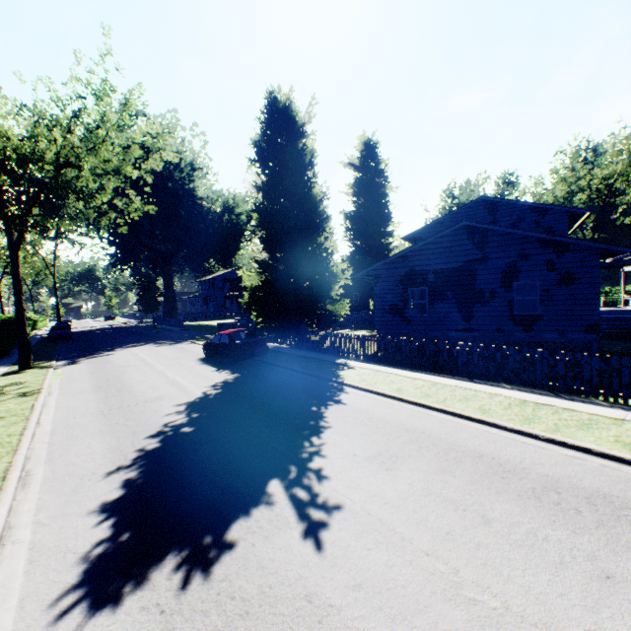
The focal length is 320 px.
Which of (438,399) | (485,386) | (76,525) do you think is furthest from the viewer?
(485,386)

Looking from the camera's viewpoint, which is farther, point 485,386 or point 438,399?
point 485,386

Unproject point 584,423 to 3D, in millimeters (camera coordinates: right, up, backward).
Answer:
(6074, -2441, -7133)

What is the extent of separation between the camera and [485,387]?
1005cm

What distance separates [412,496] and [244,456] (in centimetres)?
343

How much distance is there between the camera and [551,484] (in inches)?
204

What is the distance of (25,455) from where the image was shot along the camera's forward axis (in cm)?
707

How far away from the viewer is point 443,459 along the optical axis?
6.10 metres

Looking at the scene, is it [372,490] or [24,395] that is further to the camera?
[24,395]

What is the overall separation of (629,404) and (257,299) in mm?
16163

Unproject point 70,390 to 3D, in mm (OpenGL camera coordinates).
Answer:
(-9938, -3059, -12797)

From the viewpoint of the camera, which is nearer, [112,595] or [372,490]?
[112,595]

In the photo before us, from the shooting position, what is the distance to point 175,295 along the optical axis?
52.3 m

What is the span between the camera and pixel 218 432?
793cm

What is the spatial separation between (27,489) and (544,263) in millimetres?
18851

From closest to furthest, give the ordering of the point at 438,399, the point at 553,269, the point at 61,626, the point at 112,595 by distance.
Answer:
the point at 61,626 → the point at 112,595 → the point at 438,399 → the point at 553,269

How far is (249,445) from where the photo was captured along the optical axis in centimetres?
714

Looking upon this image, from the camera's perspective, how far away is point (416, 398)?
9.36m

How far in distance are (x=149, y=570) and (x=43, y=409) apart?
9.68 metres

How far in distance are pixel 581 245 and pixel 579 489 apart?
12.7 metres

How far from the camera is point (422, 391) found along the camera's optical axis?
392 inches

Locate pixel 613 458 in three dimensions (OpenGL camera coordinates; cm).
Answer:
(548, -264, -580)

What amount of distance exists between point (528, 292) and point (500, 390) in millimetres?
17161
